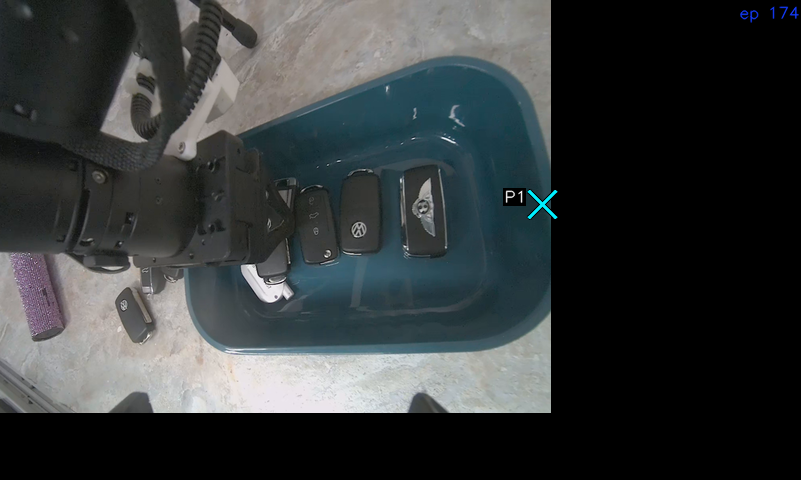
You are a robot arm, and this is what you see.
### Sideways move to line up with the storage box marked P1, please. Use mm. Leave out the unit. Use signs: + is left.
-134

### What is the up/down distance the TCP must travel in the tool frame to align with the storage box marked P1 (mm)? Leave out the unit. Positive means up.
45

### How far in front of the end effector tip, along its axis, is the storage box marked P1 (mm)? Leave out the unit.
70

